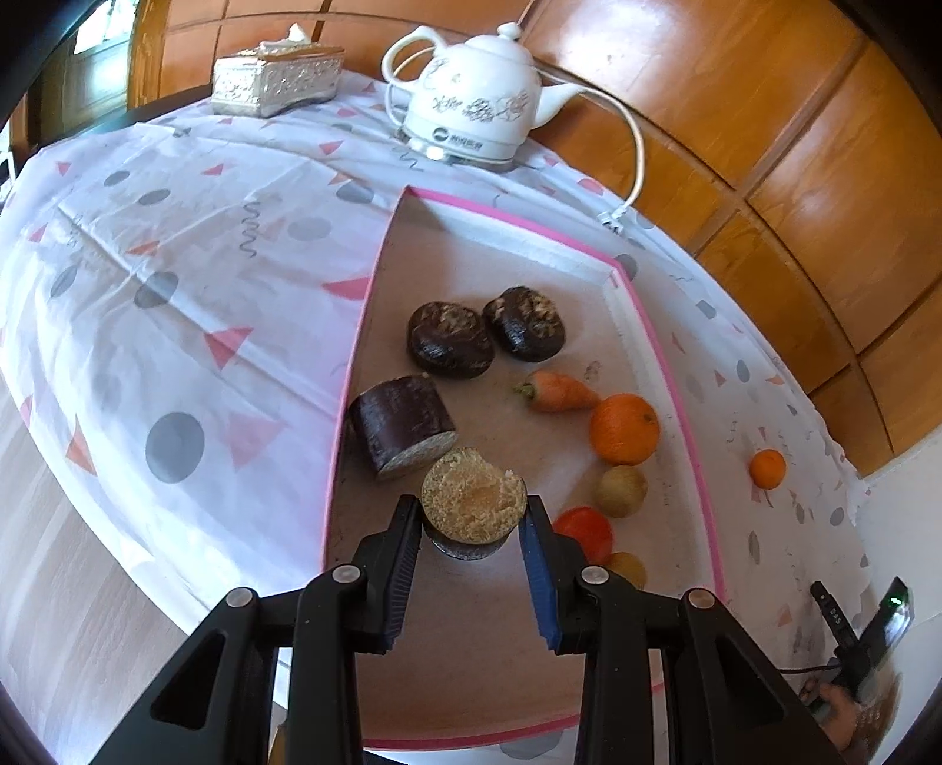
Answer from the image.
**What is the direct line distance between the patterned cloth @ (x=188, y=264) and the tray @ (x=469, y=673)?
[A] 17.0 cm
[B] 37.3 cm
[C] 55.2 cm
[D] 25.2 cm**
D

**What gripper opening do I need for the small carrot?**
1.9 cm.

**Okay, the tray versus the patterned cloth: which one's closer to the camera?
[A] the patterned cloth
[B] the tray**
B

